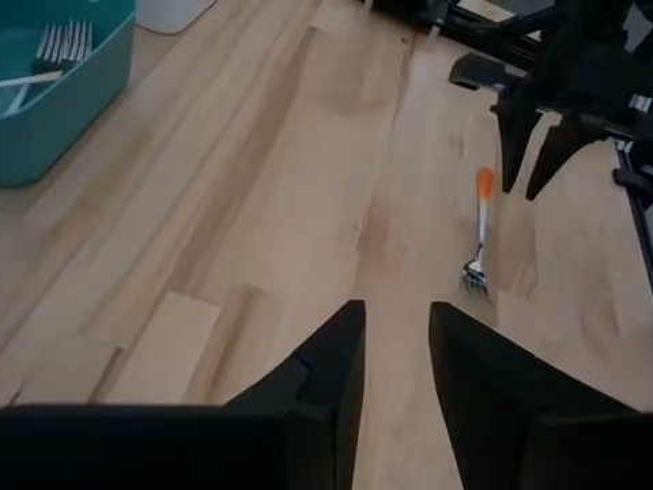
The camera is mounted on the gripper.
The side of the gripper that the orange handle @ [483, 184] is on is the right.
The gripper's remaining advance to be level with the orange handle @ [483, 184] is forty centimetres.
